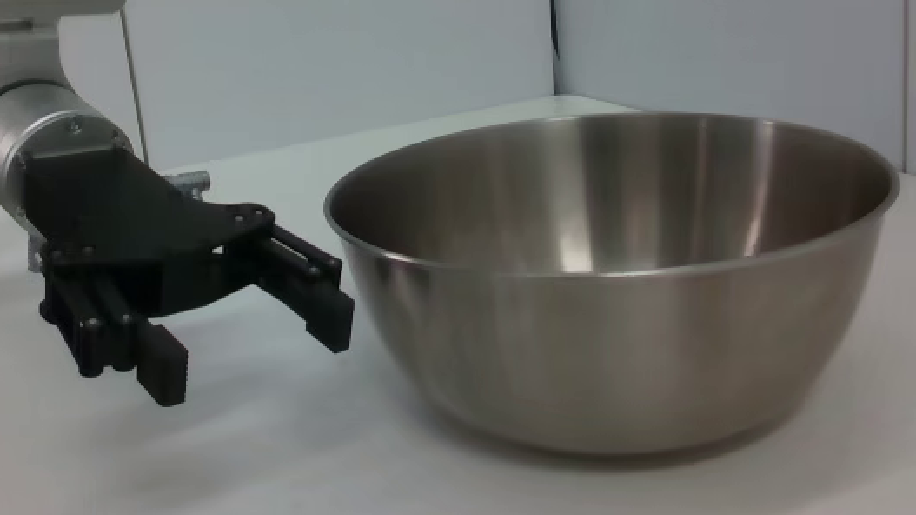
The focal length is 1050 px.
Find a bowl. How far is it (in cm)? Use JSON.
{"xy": [605, 284], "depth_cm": 34.3}
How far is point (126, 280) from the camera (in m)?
0.385
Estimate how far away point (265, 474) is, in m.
0.405
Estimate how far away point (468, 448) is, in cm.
41.1
